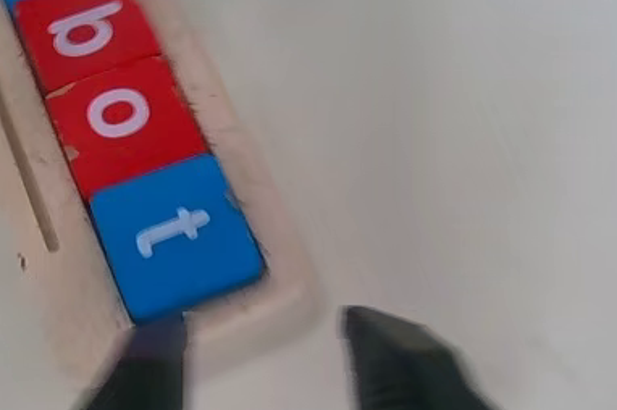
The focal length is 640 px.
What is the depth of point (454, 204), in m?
0.158
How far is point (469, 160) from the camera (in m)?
0.162
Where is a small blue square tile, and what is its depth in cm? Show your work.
Pixel: (178, 242)
Endpoints: (110, 262), (240, 212)
Size in pixels = sqrt((240 - 110)**2 + (262 - 212)**2) = 139 px
Physical size ~ 2.9 cm
Depth = focal length * physical size / size in pixels = 640 * 2.9 / 139 = 13.4 cm
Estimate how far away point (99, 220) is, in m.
0.135
